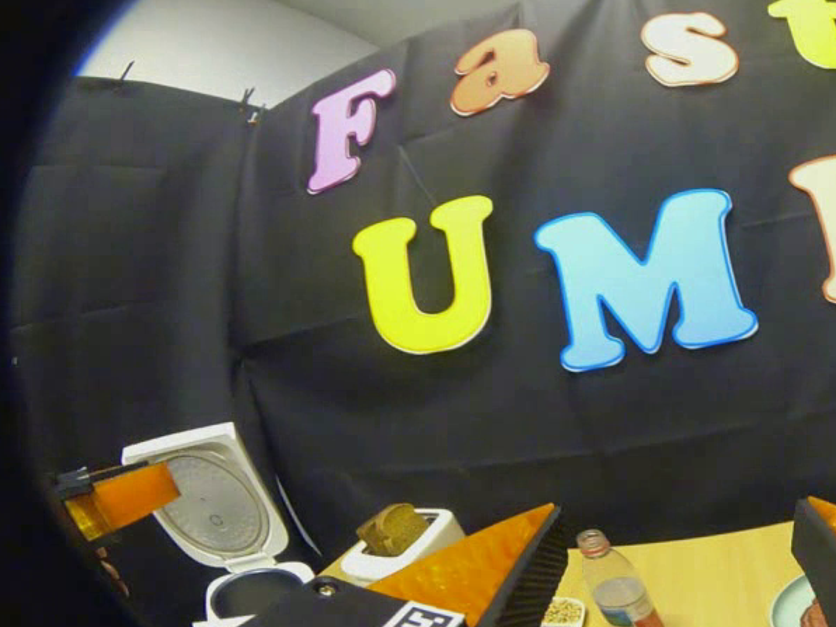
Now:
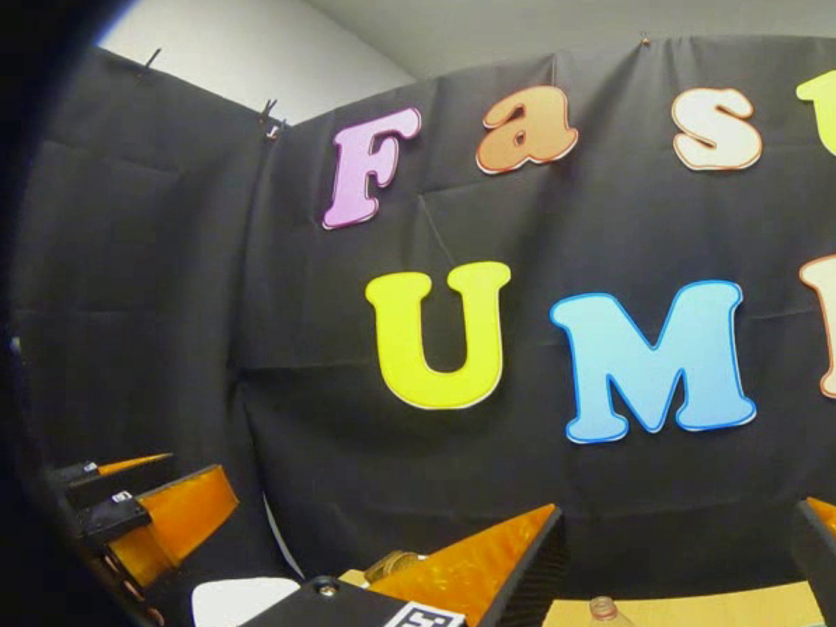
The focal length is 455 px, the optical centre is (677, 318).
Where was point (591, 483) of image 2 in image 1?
[592, 414]
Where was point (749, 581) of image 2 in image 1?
[766, 513]
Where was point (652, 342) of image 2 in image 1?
[642, 257]
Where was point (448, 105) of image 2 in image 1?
[419, 61]
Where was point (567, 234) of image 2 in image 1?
[546, 161]
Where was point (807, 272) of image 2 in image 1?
[797, 176]
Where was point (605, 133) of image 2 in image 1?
[576, 64]
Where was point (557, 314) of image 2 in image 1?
[542, 239]
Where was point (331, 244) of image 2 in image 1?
[318, 207]
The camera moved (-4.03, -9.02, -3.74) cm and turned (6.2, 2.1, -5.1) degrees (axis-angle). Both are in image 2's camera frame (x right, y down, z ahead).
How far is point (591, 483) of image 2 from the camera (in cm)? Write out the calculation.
Same point in image 1: (592, 414)
Lens distortion: too large to triangulate
Depth by eye ~ 80.9 cm
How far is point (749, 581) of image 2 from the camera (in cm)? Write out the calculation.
Same point in image 1: (766, 513)
Lens distortion: too large to triangulate
Depth by eye ~ 77.6 cm
